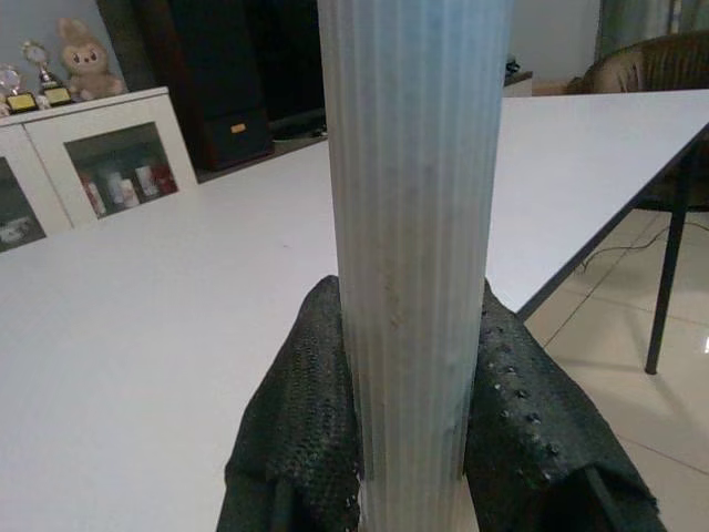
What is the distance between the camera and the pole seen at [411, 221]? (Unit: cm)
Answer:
About 5.8 centimeters
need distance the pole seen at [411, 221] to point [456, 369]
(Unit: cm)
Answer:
About 2.3 centimeters
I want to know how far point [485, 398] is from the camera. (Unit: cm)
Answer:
About 6.7 centimeters
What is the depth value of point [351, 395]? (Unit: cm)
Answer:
About 6.6 centimeters
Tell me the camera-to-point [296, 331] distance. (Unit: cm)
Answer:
About 7.6 centimeters
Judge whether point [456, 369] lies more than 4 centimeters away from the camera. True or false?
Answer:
True
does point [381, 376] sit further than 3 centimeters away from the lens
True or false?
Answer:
True
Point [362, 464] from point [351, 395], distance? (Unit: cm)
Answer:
About 1.9 centimeters
